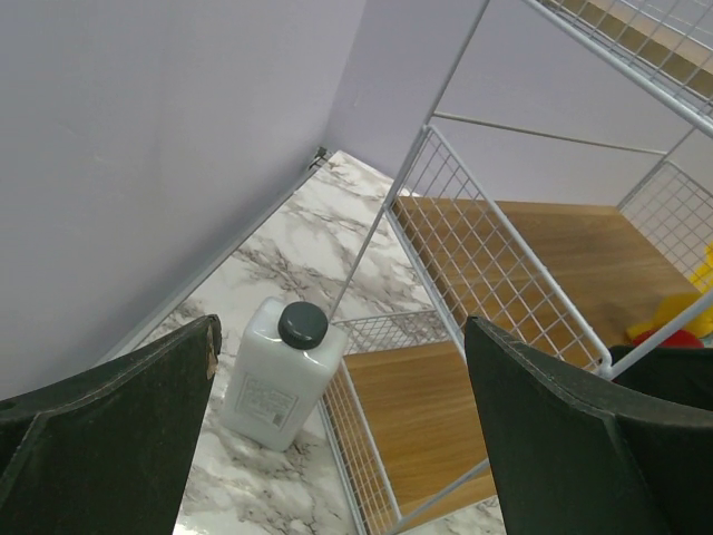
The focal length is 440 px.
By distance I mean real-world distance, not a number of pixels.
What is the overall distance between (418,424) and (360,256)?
0.22m

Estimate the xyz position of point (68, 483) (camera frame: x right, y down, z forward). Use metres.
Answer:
(-0.049, 0.036, 0.073)

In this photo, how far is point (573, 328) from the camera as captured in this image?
304 millimetres

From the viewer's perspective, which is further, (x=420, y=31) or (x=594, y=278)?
(x=420, y=31)

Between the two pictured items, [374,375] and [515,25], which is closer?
[374,375]

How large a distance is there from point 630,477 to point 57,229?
0.35 meters

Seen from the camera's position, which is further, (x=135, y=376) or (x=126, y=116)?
(x=126, y=116)

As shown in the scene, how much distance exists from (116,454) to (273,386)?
261 millimetres

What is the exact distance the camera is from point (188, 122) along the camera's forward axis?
389mm

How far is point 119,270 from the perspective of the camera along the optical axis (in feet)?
1.31

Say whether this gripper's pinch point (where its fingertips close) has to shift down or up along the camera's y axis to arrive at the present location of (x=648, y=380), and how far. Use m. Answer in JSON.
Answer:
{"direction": "down", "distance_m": 0.032}

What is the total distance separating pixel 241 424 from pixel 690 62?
0.40 m

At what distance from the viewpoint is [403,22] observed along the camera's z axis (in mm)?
685

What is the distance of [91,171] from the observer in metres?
0.30

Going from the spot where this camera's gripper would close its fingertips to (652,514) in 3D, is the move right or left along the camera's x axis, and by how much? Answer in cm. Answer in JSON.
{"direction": "right", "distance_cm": 4.7}

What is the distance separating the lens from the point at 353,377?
0.50m

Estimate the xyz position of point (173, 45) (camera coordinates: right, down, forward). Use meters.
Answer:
(-0.138, -0.168, 0.319)

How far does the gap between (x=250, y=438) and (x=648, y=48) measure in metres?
0.42

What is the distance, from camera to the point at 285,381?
0.34m

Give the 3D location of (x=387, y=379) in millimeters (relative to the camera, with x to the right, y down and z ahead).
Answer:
(32, 125, 511)

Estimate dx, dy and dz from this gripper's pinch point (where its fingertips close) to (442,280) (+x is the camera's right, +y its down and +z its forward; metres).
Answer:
(0.063, -0.014, 0.146)

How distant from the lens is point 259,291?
1.792 ft

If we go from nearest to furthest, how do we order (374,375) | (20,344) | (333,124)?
1. (20,344)
2. (374,375)
3. (333,124)

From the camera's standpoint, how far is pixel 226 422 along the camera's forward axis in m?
0.41

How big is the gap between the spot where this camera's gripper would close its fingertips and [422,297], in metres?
0.51

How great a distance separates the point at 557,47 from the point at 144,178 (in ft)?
1.97

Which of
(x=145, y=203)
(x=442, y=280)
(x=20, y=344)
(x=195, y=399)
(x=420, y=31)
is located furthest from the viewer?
(x=420, y=31)
